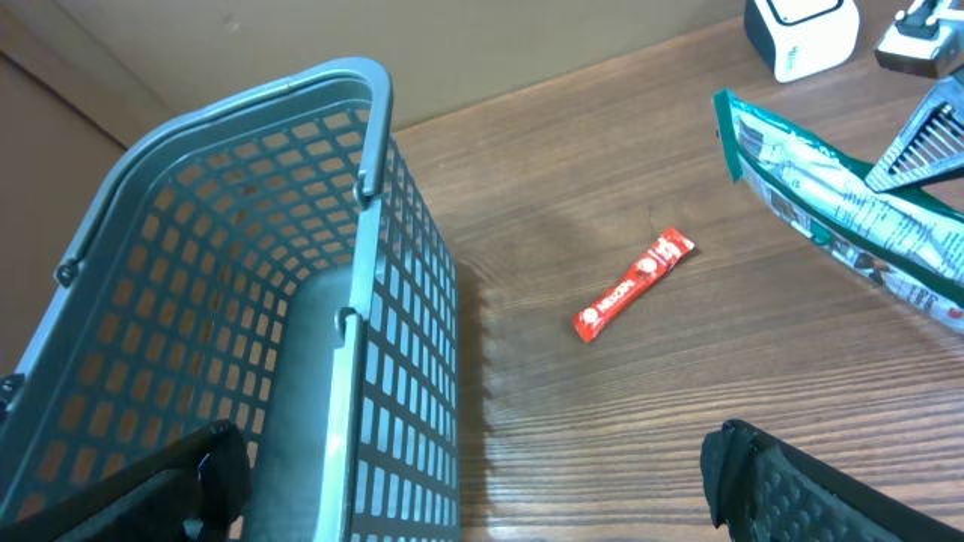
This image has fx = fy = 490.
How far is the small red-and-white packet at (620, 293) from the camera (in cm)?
52.5
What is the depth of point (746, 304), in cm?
47.9
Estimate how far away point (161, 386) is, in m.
0.460
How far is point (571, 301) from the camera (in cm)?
54.4
